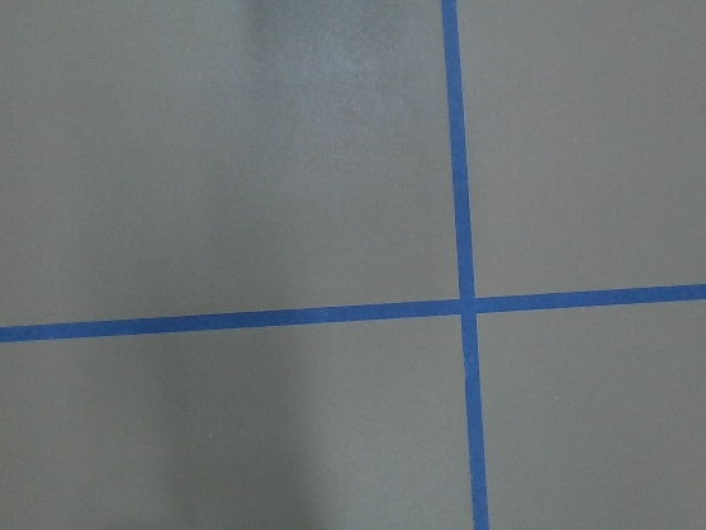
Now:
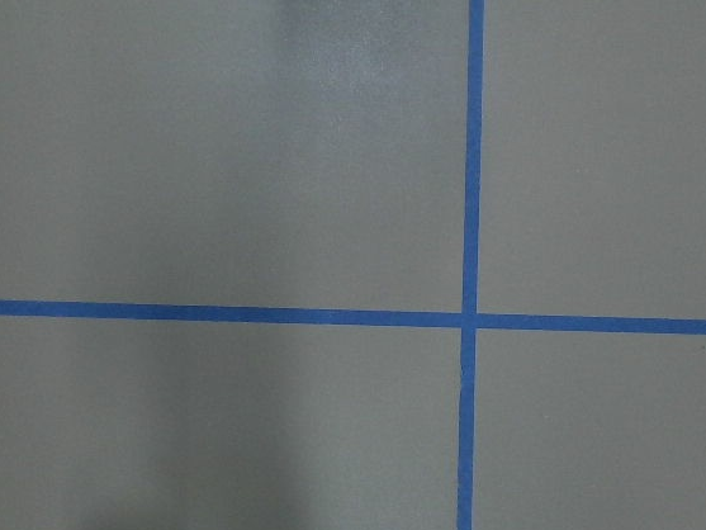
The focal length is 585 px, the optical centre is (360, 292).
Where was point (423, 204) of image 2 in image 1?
[411, 191]
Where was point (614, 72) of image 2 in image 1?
[595, 38]
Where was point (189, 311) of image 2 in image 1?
[181, 321]
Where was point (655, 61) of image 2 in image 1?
[638, 22]
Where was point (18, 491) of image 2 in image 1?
[24, 518]
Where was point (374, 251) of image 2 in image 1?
[364, 244]
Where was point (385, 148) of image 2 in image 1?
[367, 138]
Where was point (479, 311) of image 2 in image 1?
[478, 295]
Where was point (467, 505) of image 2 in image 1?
[482, 496]
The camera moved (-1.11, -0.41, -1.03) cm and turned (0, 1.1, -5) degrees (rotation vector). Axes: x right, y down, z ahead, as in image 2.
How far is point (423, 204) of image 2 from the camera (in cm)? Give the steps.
Match in image 1: (411, 191)
Lens distortion: small
With the camera's turn undone = (411, 191) rotated by (0, -1.1, 5) degrees = (408, 195)
Shift in x = 408 - 423 = -15 px
Pixels from centre = 408 - 360 = 48 px
Depth = (focal length * move right - pixels from centre * move ahead) / shift = (585 * (-1.11) - 48 * (-1.03)) / (-15) = (-649.35 - (-49.44)) / (-15) = -599.91 / (-15) = 40.0 cm
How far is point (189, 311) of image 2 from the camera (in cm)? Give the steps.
Match in image 1: (181, 321)
Lens distortion: small
With the camera's turn undone = (181, 321) rotated by (0, -1.1, 5) degrees = (167, 305)
Shift in x = 167 - 189 = -22 px
Pixels from centre = 167 - 360 = -193 px
Depth = (focal length * move right - pixels from centre * move ahead) / shift = (585 * (-1.11) - (-193) * (-1.03)) / (-22) = (-649.35 - 198.79) / (-22) = -848.14 / (-22) = 38.6 cm
